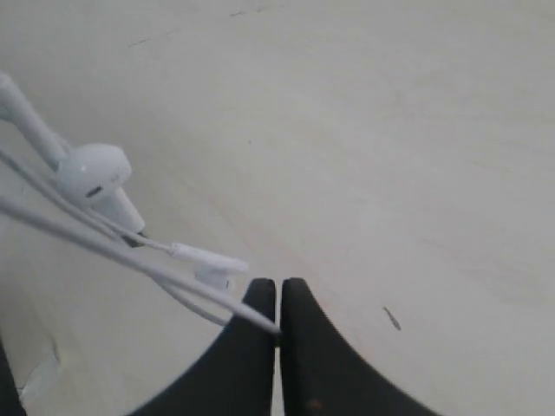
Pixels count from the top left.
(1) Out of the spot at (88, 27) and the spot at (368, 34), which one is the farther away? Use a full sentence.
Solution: Between the spot at (88, 27) and the spot at (368, 34), the more distant from the lens is the spot at (88, 27).
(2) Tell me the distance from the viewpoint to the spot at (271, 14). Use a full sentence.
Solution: From the viewpoint of this photo, the spot at (271, 14) is 37.3 centimeters away.
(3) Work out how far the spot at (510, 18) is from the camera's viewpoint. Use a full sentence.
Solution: From where the picture was taken, the spot at (510, 18) is about 27.3 centimeters away.
